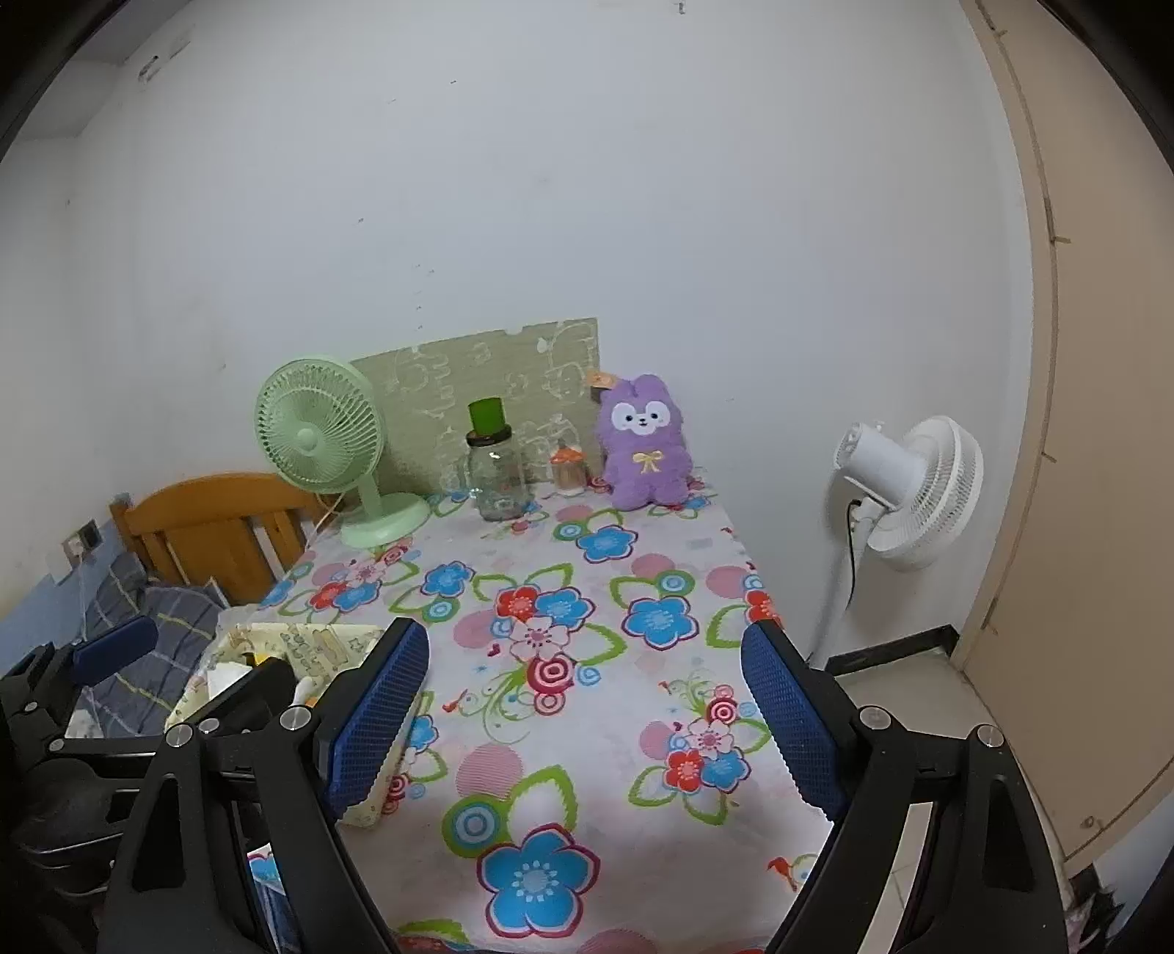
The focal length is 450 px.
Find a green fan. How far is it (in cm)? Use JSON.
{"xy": [320, 425], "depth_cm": 54.7}
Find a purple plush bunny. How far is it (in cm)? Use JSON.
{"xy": [650, 465], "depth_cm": 66.4}
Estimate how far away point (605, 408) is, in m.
0.715
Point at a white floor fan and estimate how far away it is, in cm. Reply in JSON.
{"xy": [919, 485], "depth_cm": 60.0}
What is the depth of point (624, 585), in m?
0.522
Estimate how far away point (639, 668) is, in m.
0.403
